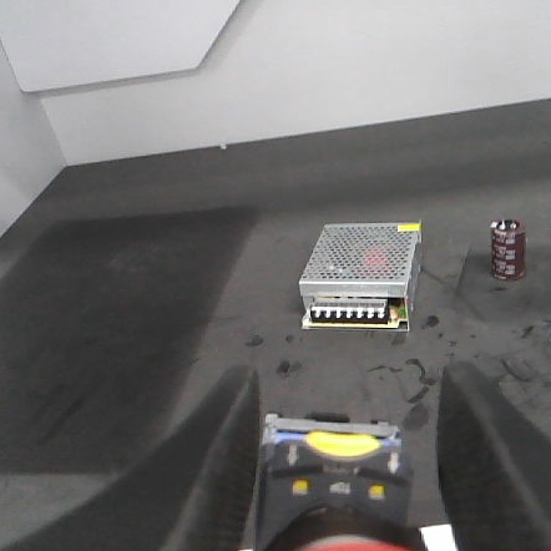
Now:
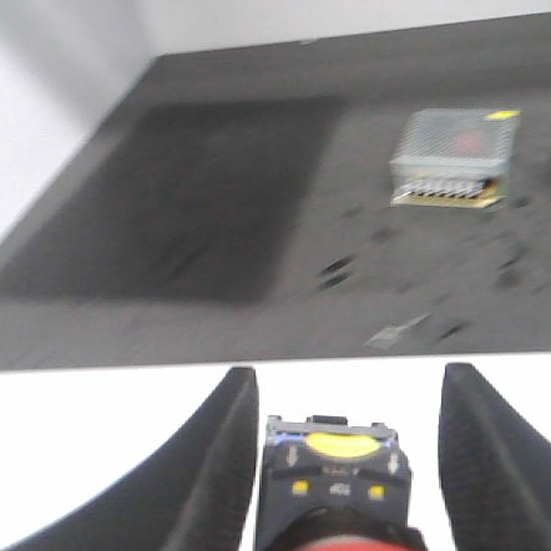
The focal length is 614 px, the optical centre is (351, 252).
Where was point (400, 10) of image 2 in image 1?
[312, 114]
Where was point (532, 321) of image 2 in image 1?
hidden
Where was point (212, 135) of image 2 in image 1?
[112, 255]
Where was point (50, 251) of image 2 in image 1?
out of view
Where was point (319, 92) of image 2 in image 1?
[229, 203]
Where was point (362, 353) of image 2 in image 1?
hidden
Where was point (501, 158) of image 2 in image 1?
[406, 278]
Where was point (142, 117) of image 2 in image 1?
[38, 238]
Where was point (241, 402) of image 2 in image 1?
on the gripper
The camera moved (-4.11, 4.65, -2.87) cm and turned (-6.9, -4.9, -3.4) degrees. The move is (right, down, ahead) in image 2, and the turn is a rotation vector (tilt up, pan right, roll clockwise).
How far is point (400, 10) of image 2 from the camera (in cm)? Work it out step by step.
In image 1: (312, 114)
Lens distortion: small
Corrected for the turn = (312, 114) rotated by (6.9, 4.9, 3.4) degrees = (375, 33)
Shift in x = 375 - 400 = -25 px
Pixels from centre = 375 - 351 = 24 px
Depth = (focal length * move right - pixels from centre * move ahead) / shift = (614 * (-4.11) - 24 * (-2.87)) / (-25) = (-2523.54 - (-68.88)) / (-25) = -2454.66 / (-25) = 98.2 cm
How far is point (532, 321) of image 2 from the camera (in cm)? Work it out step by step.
In image 1: hidden, so can't triangulate
Depth: about 43.5 cm
